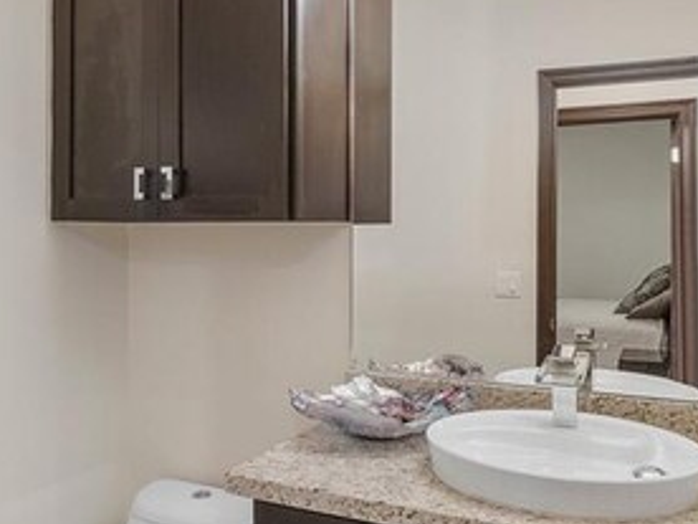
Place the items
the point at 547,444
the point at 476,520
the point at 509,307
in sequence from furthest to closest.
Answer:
1. the point at 509,307
2. the point at 547,444
3. the point at 476,520

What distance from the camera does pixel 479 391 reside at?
174 centimetres

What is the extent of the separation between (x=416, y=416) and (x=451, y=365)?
0.23m

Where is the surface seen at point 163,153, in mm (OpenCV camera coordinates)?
(-475, -282, 1762)

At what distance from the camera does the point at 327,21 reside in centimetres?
167

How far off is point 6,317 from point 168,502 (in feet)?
2.24

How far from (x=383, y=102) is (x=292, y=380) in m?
0.84

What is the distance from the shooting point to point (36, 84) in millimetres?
1957

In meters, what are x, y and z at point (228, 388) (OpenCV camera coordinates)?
(-0.37, 0.38, 2.14)

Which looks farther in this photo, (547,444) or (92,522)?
(92,522)

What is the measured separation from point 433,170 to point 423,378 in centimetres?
55

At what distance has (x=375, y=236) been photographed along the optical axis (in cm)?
189

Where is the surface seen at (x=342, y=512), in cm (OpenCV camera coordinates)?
(-1, 45, 127)

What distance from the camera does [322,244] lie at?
196 cm

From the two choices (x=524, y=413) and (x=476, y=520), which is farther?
(x=524, y=413)

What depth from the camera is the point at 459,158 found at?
179 centimetres

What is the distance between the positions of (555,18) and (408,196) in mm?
578

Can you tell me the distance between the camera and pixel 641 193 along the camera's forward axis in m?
1.61

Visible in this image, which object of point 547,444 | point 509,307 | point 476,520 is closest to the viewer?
point 476,520

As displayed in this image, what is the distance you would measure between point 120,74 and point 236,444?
3.71 feet

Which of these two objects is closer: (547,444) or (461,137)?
(547,444)

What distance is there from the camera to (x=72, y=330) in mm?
2097

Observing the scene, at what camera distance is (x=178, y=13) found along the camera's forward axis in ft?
5.60
